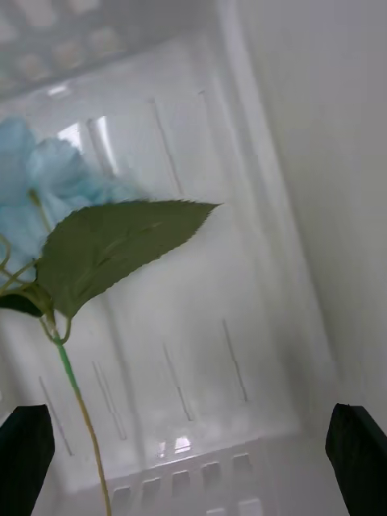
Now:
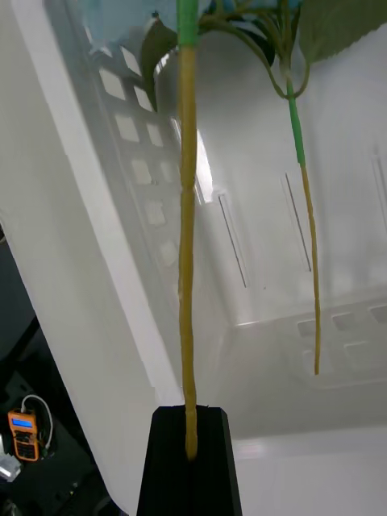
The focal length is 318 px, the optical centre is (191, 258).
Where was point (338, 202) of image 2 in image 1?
[142, 382]
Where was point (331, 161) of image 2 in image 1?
[133, 349]
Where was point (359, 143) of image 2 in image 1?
[154, 336]
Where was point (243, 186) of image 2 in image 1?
[60, 368]
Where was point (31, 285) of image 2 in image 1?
out of view
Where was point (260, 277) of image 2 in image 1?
[83, 446]
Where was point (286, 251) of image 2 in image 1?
[103, 423]
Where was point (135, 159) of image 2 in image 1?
out of view
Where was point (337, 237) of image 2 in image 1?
[145, 411]
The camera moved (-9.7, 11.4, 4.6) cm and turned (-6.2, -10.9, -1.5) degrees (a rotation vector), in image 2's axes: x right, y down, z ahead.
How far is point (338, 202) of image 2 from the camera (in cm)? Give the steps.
Match in image 1: (142, 382)
Lens distortion: small
Without the rotation = (142, 382) rotated by (6.2, 10.9, 1.5) degrees = (201, 342)
Parallax in y = 342 - 202 = 140 px
Pixels from centre = 342 - 258 = 84 px
Depth = (focal length * move down - pixels from centre * move ahead) / parallax = (318 * 11.4 - 84 * 4.6) / 140 = (3625.2 - 386.4) / 140 = 3238.8 / 140 = 23.1 cm
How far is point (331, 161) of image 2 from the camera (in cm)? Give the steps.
Match in image 1: (133, 349)
Lens distortion: small
Without the rotation = (133, 349) rotated by (6.2, 10.9, 1.5) degrees = (193, 311)
Parallax in y = 311 - 161 = 150 px
Pixels from centre = 311 - 258 = 53 px
Depth = (focal length * move down - pixels from centre * move ahead) / parallax = (318 * 11.4 - 53 * 4.6) / 150 = (3625.2 - 243.8) / 150 = 3381.4 / 150 = 22.5 cm
